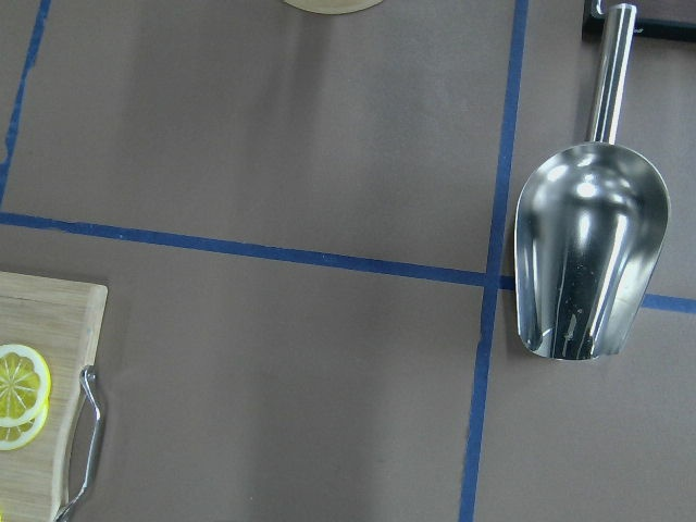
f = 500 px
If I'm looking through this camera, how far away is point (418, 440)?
36 centimeters, roughly.
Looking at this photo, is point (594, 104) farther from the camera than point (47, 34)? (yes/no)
no
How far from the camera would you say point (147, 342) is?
I'd estimate 39 centimeters.
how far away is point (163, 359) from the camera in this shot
38 centimeters or so.
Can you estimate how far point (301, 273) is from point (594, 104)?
Roughly 25 centimeters in a straight line.
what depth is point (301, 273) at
38 centimeters, roughly.
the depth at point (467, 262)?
Approximately 37 centimeters.
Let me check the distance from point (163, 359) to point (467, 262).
Approximately 24 centimeters.
